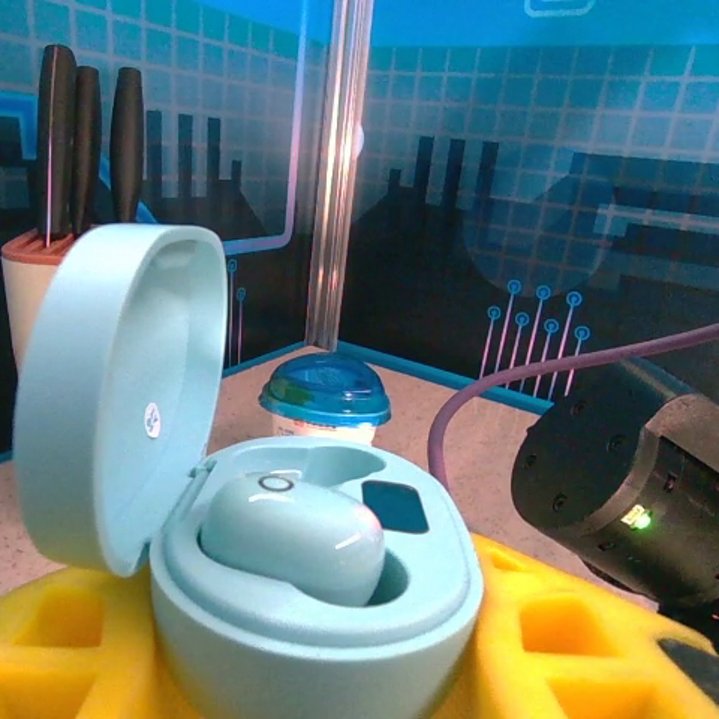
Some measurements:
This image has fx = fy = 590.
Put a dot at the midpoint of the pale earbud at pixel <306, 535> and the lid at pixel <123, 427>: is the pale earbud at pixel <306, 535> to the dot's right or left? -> right
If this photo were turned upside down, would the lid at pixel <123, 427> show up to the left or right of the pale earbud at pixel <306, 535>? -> right
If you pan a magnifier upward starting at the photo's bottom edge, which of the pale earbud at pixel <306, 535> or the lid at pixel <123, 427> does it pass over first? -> the pale earbud
